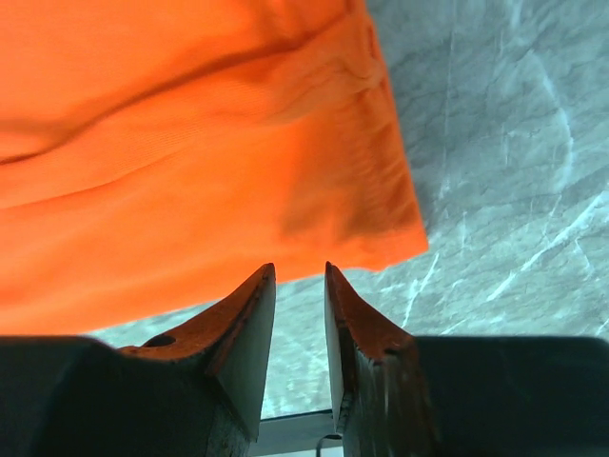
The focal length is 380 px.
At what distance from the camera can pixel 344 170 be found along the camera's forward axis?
0.429 feet

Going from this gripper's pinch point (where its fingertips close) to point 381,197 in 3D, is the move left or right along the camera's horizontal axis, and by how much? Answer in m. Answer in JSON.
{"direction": "right", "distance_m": 0.031}

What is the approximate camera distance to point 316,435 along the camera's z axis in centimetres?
40.5

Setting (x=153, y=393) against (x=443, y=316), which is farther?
(x=443, y=316)

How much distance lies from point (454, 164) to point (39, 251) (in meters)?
0.173

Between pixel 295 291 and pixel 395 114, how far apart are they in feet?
0.370

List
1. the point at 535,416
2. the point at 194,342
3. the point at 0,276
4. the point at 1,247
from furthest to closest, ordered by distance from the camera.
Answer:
the point at 0,276, the point at 1,247, the point at 194,342, the point at 535,416

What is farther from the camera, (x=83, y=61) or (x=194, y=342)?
(x=83, y=61)

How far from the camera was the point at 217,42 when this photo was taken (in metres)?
0.102

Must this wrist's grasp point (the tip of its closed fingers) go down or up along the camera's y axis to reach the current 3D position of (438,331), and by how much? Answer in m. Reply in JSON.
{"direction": "down", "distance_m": 0.048}

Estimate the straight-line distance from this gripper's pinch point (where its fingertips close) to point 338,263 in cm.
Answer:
2.8

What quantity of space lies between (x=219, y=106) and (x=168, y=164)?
0.037 meters

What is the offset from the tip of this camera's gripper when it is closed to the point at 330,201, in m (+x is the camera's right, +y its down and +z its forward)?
(0.012, -0.028, -0.008)

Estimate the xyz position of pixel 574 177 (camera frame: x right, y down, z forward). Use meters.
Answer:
(0.102, -0.019, 0.144)

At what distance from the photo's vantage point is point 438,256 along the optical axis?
0.180m

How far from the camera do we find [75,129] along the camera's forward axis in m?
0.119

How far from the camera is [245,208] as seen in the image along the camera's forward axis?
14.4 cm

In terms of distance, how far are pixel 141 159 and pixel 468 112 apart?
105 millimetres

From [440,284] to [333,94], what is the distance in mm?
138

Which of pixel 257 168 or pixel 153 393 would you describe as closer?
pixel 153 393

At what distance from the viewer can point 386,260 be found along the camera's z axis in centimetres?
16.3

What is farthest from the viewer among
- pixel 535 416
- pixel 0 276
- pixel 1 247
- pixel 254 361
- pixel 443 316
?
pixel 443 316

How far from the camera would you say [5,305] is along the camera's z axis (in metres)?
0.186

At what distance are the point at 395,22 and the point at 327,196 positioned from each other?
6.1 centimetres

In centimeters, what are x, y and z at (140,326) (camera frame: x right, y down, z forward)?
(-10.5, 6.1, 22.6)

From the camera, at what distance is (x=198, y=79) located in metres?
0.101

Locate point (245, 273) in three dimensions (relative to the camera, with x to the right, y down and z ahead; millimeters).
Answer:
(-32, 22, 178)
